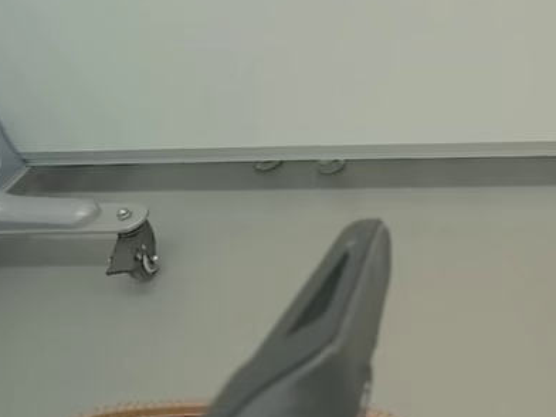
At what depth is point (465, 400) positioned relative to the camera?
61.0 centimetres

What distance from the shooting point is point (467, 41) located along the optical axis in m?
0.693

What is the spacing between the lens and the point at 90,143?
0.960m

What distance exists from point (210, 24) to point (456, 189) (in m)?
0.332

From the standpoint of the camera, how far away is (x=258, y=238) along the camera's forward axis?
870 mm

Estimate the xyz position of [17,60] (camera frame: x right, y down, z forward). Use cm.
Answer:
(-28.3, -17.0, 90.5)

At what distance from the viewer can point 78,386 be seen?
77.5 cm

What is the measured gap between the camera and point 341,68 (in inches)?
30.16

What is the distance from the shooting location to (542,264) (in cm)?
70.2

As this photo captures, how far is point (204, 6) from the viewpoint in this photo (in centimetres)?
77.3

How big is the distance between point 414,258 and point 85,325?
14.07 inches

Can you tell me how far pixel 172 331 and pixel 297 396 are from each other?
0.728m

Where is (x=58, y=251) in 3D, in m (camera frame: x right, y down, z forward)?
(-0.254, 0.052, 0.965)

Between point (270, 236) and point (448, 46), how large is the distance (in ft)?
1.031

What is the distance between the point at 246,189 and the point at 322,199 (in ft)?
0.365

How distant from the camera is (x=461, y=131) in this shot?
768 millimetres

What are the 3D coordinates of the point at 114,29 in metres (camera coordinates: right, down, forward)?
(-0.169, -0.194, 0.832)
